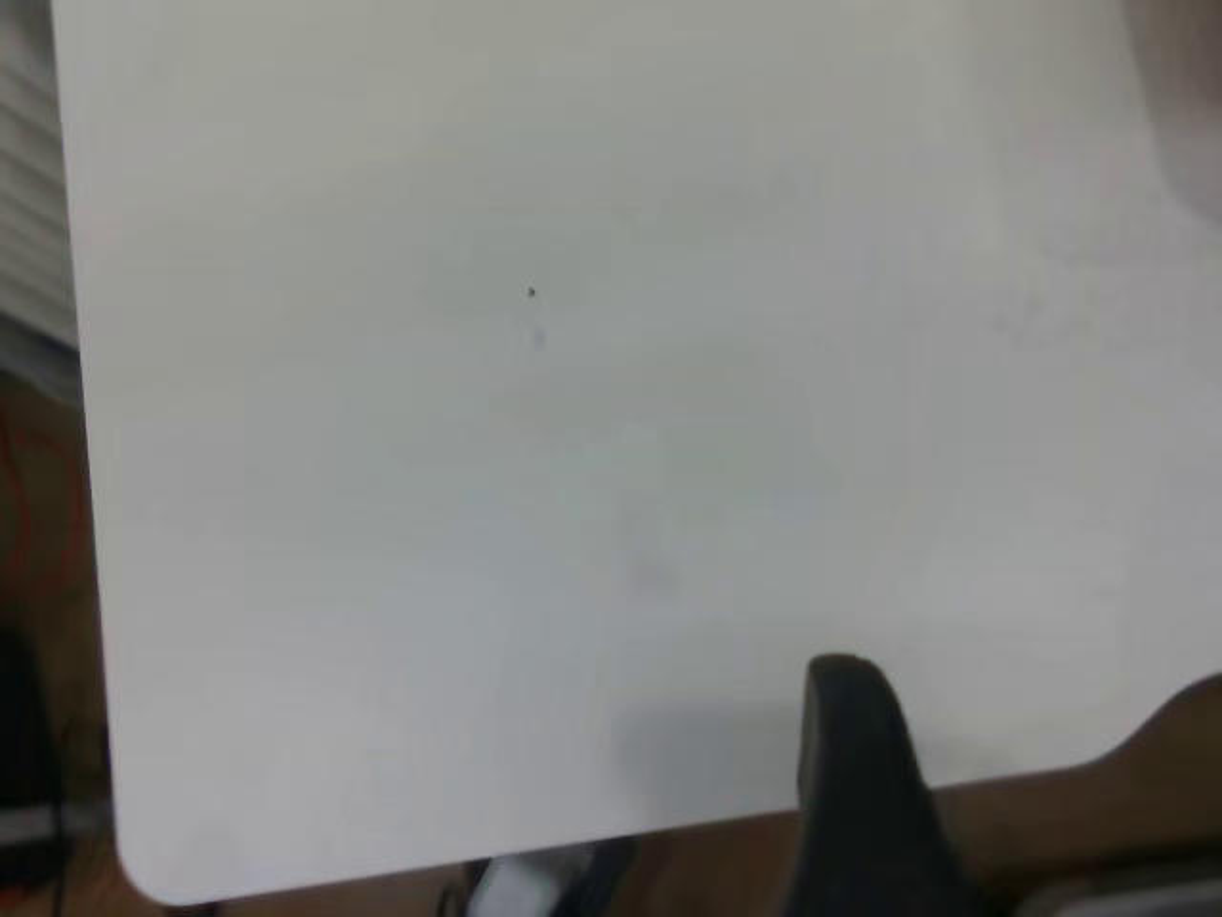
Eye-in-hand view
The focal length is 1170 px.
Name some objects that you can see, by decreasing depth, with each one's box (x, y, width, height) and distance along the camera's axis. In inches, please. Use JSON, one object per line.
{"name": "red cable", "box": [0, 405, 88, 197], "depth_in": 61.0}
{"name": "black plastic object", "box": [0, 632, 67, 266], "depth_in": 55.6}
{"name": "white radiator", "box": [0, 0, 78, 399], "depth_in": 36.7}

